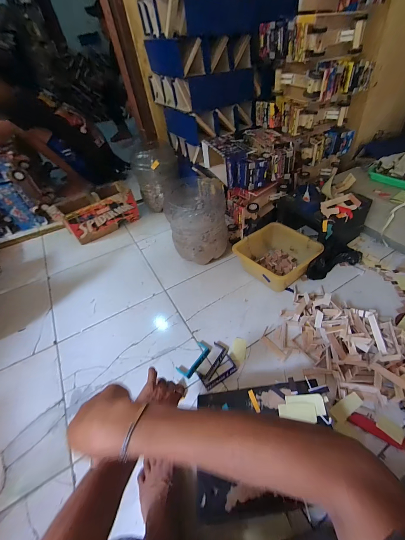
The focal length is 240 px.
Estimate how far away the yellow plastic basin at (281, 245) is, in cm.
100.2
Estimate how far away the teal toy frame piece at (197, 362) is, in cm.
76.1
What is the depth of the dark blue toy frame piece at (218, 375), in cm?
73.3
